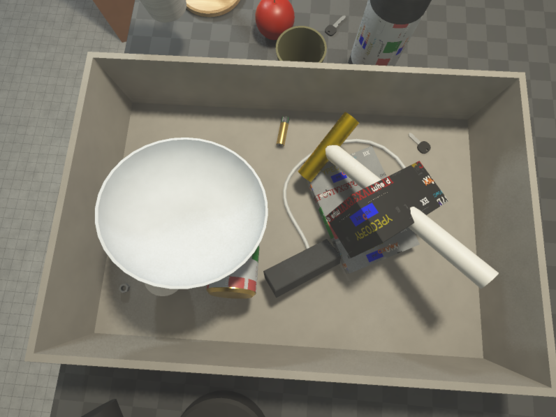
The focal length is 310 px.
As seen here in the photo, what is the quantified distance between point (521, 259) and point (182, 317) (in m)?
0.474

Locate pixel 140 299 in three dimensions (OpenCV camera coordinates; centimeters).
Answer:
(-21.3, 14.0, 47.6)

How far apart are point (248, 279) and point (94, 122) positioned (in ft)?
1.023

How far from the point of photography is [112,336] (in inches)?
17.83

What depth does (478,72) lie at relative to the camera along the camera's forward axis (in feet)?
1.369

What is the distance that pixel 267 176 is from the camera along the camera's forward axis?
1.683 feet

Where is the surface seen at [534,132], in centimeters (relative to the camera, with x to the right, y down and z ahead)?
(44.0, -13.0, 52.8)

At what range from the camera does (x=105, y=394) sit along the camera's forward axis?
0.453 m

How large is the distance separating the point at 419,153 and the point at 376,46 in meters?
0.186

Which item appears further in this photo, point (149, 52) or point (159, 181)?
point (149, 52)

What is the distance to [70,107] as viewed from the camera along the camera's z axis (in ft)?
5.175

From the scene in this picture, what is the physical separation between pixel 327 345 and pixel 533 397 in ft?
1.001

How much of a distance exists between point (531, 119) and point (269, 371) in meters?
0.591

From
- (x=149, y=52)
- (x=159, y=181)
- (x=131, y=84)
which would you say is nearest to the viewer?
(x=159, y=181)

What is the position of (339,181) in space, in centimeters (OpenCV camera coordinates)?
(9.8, -4.2, 48.6)

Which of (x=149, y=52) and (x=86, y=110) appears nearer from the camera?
(x=86, y=110)

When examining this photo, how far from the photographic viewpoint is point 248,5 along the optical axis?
0.582 metres

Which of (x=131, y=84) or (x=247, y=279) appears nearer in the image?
(x=247, y=279)

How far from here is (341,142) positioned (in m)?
0.450

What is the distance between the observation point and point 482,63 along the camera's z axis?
0.554m

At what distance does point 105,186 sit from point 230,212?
153 millimetres

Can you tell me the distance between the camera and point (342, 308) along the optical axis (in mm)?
471

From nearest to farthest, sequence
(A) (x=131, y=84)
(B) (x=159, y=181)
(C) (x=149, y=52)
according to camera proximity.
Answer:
(B) (x=159, y=181) → (A) (x=131, y=84) → (C) (x=149, y=52)
